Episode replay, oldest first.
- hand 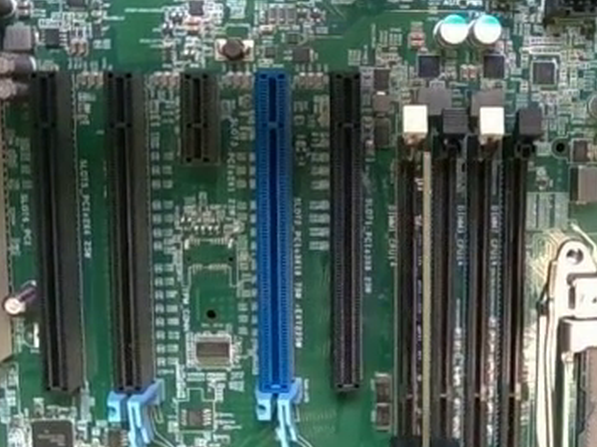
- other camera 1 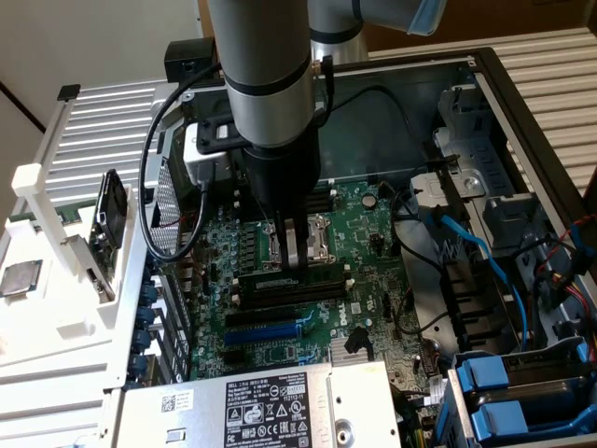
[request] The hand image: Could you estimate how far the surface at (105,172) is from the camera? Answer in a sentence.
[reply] It's about 19.9 centimeters away.
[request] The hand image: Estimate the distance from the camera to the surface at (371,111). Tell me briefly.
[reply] About 19.3 centimeters.
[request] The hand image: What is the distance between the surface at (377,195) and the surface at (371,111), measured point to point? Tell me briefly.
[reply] Best guess: 2.4 centimeters.
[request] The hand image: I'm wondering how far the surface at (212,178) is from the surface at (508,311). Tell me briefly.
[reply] approx 9.6 centimeters
